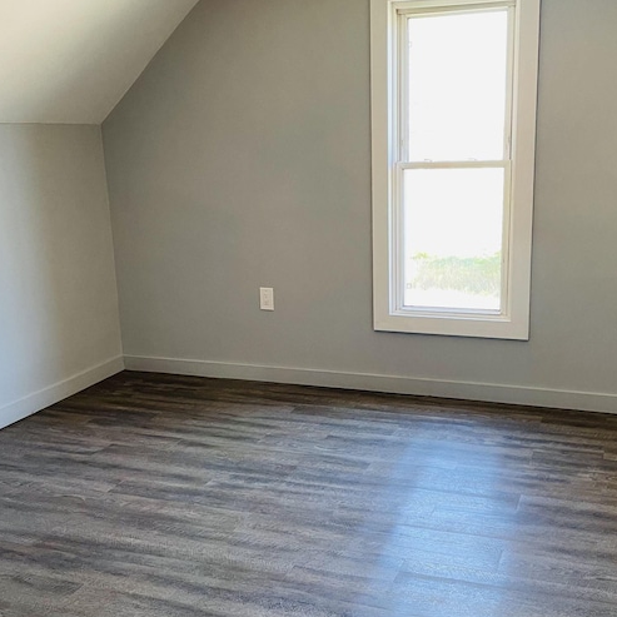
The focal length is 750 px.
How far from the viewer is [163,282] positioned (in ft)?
13.7

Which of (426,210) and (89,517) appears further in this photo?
(426,210)

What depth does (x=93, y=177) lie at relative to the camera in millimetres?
4075

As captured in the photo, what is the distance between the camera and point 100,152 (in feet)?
13.5

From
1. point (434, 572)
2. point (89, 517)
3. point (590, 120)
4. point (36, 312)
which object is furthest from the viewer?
point (36, 312)

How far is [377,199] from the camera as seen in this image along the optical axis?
11.8 ft

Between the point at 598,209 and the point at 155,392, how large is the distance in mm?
2357

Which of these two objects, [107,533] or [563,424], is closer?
[107,533]

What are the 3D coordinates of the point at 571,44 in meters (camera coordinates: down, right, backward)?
(-1.12, 1.11, -3.14)

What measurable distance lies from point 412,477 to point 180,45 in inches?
95.0

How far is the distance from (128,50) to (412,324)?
191 centimetres

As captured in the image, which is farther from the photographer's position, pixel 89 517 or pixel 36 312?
pixel 36 312

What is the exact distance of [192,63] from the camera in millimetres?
3808

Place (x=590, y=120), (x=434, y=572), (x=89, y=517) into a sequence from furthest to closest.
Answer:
(x=590, y=120), (x=89, y=517), (x=434, y=572)

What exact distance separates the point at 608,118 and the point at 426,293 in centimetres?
115

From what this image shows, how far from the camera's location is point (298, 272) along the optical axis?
152 inches

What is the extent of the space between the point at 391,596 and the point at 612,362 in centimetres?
178

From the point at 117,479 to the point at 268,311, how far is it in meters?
1.33

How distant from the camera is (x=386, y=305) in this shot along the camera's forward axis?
146 inches

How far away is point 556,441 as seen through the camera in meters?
3.13

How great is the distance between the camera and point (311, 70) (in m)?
3.60

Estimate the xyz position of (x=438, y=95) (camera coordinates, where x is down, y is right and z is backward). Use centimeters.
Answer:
(-98, 60, -347)

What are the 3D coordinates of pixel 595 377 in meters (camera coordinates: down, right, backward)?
(0.32, 1.33, -3.41)
